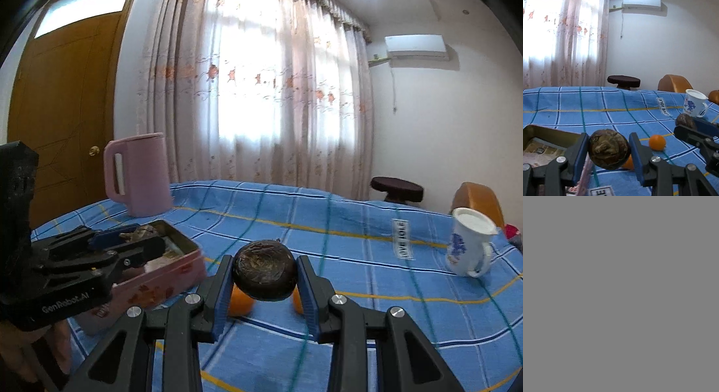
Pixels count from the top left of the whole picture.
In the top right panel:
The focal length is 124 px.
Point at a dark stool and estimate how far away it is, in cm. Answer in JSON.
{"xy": [623, 81], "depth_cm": 207.2}
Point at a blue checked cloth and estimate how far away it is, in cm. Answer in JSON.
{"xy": [592, 108], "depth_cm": 41.1}
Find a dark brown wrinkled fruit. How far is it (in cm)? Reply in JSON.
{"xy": [609, 151], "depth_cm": 10.0}
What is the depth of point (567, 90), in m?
0.427
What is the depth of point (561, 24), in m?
1.120
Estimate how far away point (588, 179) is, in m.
0.160
